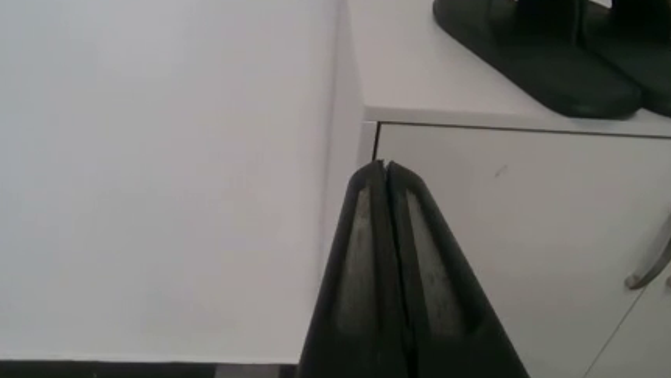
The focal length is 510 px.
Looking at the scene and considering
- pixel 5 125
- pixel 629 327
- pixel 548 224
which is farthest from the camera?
pixel 5 125

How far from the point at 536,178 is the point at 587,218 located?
2.36 inches

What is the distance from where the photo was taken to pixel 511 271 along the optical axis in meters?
0.366

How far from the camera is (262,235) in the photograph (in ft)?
2.241

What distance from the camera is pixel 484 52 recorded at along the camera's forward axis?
341mm

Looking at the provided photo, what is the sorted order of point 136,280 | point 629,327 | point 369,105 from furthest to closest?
point 136,280, point 629,327, point 369,105

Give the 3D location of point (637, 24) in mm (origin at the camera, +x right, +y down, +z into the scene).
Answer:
(235, -129, 386)

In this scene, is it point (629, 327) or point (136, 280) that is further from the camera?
point (136, 280)

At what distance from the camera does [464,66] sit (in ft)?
1.094

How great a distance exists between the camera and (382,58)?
1.080 ft

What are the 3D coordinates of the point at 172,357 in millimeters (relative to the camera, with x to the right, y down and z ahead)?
(-272, 280, 836)

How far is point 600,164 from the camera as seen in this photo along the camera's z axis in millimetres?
312

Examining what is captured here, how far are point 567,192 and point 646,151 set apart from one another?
53 mm

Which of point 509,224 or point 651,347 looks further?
point 651,347

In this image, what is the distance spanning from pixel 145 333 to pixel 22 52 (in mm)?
461

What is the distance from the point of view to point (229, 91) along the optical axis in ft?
1.847

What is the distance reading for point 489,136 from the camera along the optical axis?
0.292m

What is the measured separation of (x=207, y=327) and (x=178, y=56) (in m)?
0.443

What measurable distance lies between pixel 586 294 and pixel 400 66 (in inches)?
9.32

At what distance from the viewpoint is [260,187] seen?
0.637m

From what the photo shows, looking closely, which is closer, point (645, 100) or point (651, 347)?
point (645, 100)

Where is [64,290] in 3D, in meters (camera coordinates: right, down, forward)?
(-0.393, 0.147, 0.730)

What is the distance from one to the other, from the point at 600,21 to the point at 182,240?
1.791 feet
